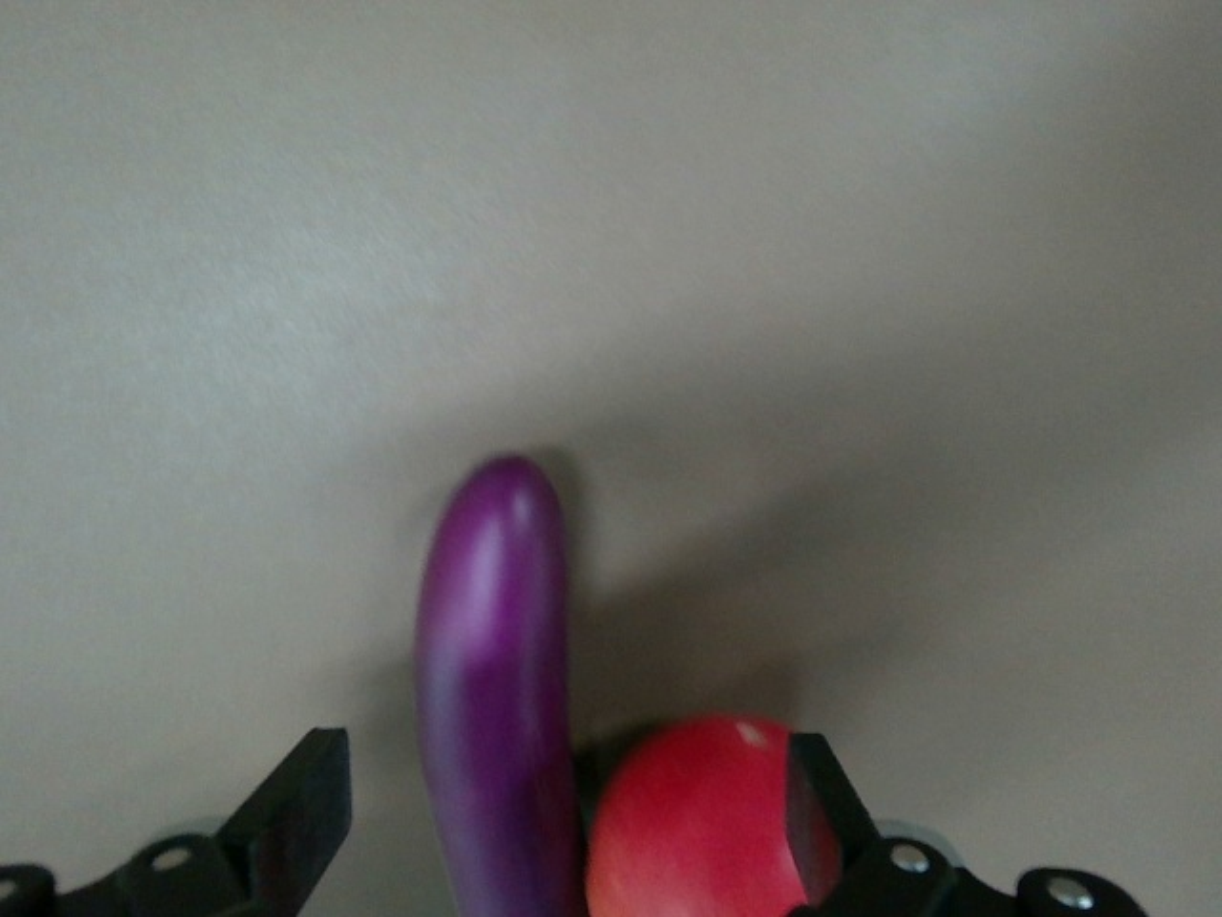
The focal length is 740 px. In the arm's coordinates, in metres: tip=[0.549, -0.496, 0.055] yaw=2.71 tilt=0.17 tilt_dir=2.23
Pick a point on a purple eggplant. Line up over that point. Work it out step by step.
Purple eggplant: at (489, 625)
Going straight down, the gripper lands at: (559, 683)
Offset right in the image ≈ -0.017 m
Offset up in the image ≈ 0.021 m
Image right, in the arm's axes = (cos(yaw), sin(yaw)) = (cos(2.71), sin(2.71)) = (-0.908, 0.418)
Image up, in the arm's axes = (-sin(yaw), cos(yaw)) = (-0.418, -0.908)
Move = offset right × image right + offset up × image up = -0.017 × (-0.908, 0.418) + 0.021 × (-0.418, -0.908) = (0.007, -0.026) m
Target = tip + move = (0.549, -0.496) + (0.007, -0.026) = (0.556, -0.522) m
Length of the move = √(0.007² + (-0.026)²) = 0.027 m
Lined up before the move (within 0.02 m)? 0.027 ≥ 0.02, so no
